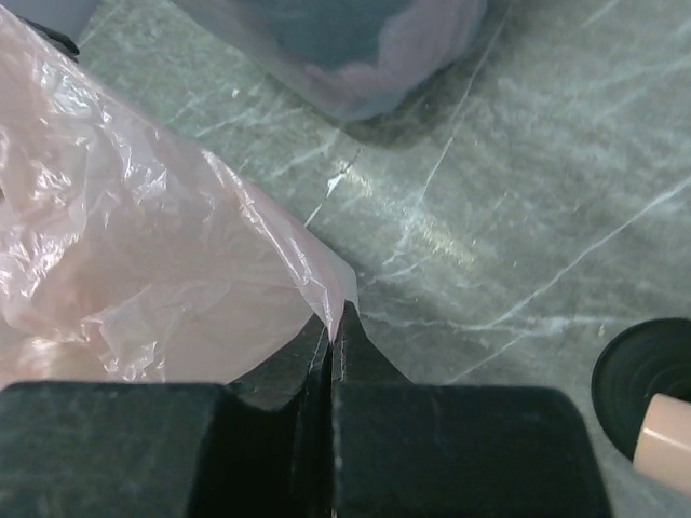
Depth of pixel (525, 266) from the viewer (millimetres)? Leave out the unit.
338
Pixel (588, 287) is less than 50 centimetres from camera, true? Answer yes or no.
Yes.
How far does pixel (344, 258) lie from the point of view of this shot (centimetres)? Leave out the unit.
40
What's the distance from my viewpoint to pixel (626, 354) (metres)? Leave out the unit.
0.29
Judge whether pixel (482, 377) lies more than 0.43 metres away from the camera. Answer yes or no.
No.
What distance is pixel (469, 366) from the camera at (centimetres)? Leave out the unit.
34
